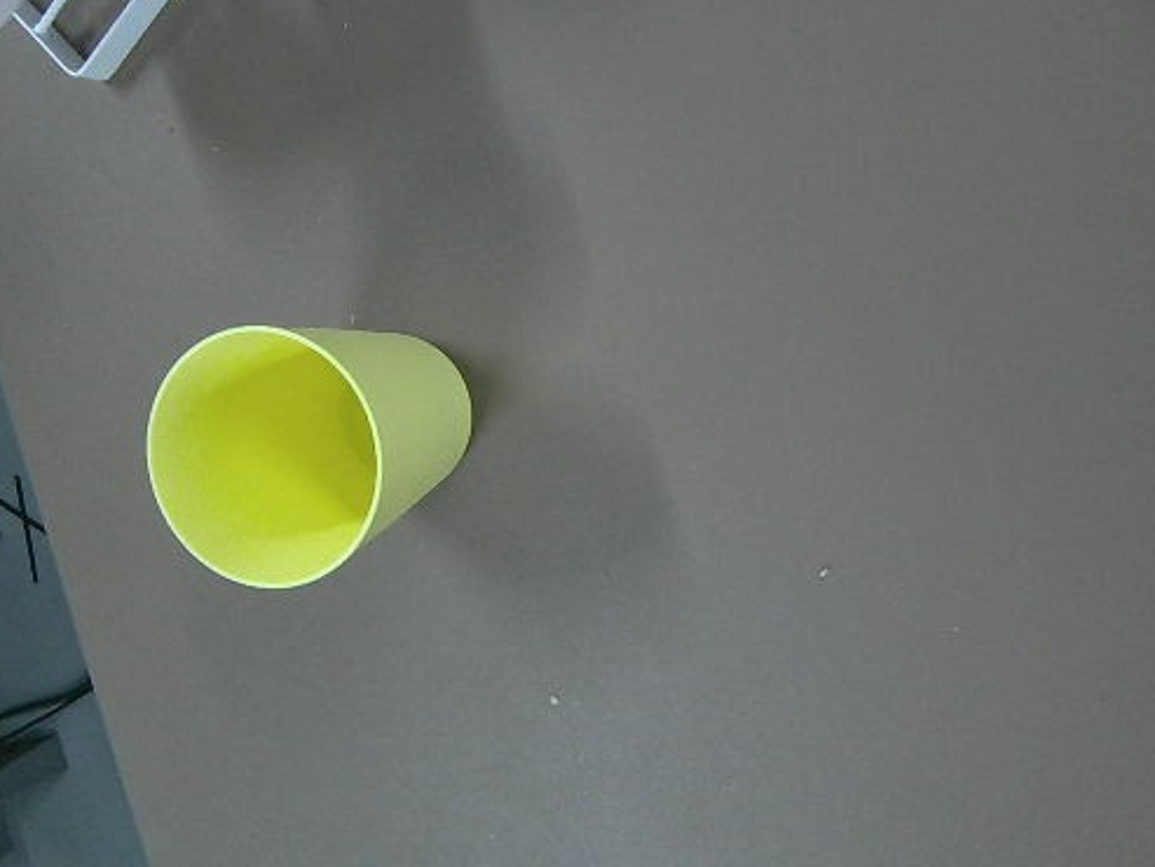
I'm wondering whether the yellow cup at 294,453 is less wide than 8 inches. Yes
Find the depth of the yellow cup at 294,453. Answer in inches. 14.7 inches
